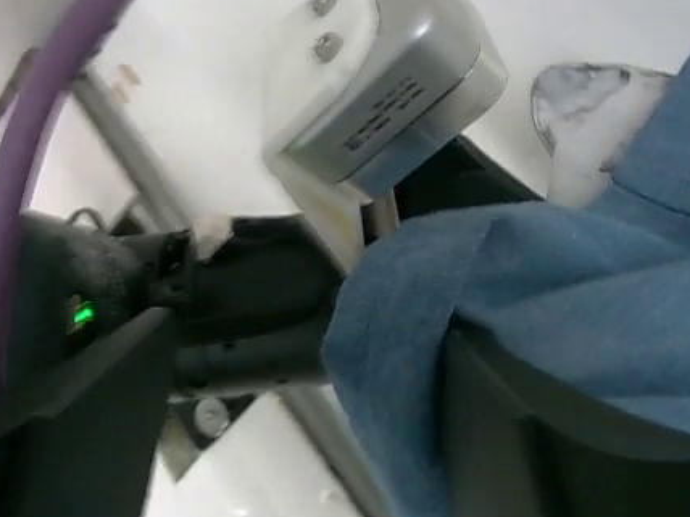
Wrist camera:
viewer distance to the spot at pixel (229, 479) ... 48.3 cm.
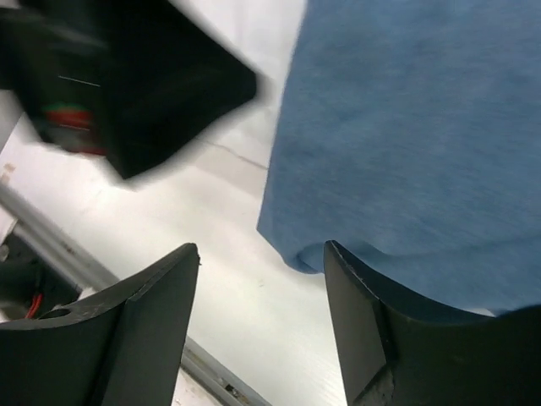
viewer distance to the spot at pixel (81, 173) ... 49.0 cm.
